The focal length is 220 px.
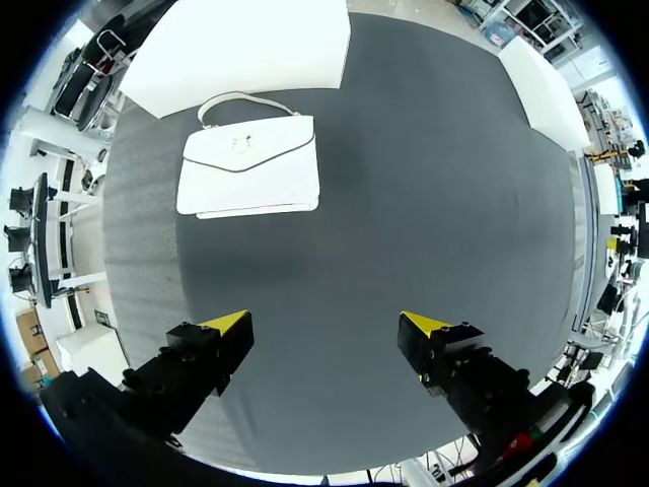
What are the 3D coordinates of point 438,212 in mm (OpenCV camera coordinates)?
(198, -51, 333)

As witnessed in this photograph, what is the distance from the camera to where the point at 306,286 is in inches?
12.86

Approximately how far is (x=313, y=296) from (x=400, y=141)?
297 mm

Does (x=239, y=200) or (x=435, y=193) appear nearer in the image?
(x=239, y=200)

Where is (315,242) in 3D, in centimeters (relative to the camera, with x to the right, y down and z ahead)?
(-1.2, 0.2, 32.5)

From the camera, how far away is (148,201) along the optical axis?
308mm

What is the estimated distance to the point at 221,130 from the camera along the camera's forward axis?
0.836 ft

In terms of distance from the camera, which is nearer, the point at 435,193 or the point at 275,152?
the point at 275,152

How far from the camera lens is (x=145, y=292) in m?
0.312

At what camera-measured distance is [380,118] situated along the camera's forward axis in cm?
32.3

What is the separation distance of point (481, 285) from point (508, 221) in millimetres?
160

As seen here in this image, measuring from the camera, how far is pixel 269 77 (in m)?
0.259

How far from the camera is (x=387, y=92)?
322 millimetres

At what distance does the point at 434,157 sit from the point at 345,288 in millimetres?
279

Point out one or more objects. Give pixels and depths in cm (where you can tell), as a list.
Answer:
- bag (247, 166): 24.9 cm
- block (243, 46)

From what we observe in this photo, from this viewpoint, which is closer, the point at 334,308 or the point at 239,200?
the point at 239,200

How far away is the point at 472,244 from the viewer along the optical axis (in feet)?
1.109

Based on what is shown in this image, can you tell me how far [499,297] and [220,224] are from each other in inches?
22.73
